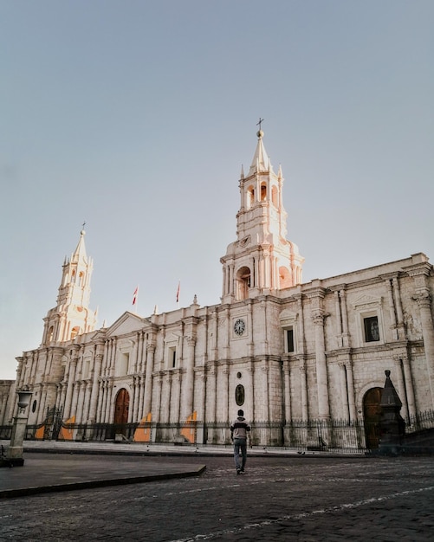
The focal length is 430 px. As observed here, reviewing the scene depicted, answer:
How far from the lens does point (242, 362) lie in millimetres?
30750

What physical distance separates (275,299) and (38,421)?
3270 cm

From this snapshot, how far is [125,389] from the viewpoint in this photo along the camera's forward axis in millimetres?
39906

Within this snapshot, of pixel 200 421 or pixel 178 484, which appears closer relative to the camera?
pixel 178 484

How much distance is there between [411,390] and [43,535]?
22.8 m

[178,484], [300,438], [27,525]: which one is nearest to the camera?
[27,525]

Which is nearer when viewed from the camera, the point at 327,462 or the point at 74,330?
the point at 327,462

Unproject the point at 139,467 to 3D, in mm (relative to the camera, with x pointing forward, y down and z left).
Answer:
(11242, 5121, 2035)

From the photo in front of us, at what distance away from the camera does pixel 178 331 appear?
36656mm

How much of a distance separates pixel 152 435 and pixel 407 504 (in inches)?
1213

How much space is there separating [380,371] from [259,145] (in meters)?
23.1

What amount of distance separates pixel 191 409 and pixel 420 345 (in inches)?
686

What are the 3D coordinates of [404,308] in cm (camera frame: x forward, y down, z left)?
(2475, 217, -1075)

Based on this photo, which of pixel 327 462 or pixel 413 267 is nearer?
pixel 327 462

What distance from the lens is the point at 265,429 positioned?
2727cm

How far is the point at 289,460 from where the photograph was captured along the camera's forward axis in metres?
15.5

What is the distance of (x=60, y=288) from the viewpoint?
53.6m

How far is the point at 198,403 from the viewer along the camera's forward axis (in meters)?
32.8

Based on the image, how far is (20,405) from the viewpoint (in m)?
11.7

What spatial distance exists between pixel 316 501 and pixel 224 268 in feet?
99.3

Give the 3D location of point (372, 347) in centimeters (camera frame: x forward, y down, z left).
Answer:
(2541, 452, -915)

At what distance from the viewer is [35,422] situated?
1879 inches

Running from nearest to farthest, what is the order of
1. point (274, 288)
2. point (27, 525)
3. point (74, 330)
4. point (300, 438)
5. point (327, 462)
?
point (27, 525)
point (327, 462)
point (300, 438)
point (274, 288)
point (74, 330)
